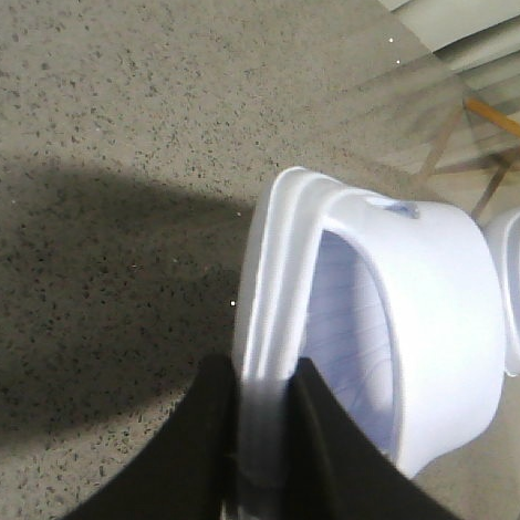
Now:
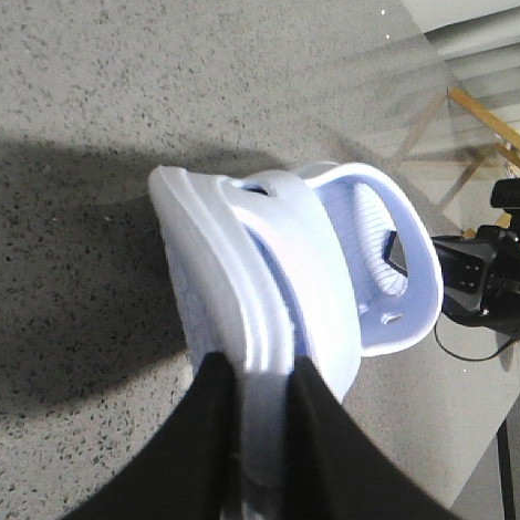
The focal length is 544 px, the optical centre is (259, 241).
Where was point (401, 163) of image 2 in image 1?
[427, 178]
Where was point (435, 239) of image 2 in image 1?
hidden
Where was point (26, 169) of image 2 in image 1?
[104, 229]
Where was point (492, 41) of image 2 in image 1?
[501, 49]
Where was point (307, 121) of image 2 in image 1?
[333, 152]
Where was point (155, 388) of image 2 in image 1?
hidden
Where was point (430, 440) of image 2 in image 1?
[493, 448]
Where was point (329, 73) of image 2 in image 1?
[348, 105]
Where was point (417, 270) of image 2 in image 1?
hidden
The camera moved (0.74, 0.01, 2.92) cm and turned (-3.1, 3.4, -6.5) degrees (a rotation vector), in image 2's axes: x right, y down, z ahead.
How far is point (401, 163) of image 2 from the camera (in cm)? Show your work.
Match in image 1: (427, 178)
Lens distortion: small
Without the rotation = (427, 178) rotated by (3.1, -3.4, 6.5) degrees = (401, 167)
Disparity in y = 167 - 163 = 4 px, too small to triangulate
Depth by eye ≈ 64.3 cm
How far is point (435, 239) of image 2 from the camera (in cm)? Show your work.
Match in image 1: hidden, so can't triangulate
Depth by eye ≈ 38.8 cm
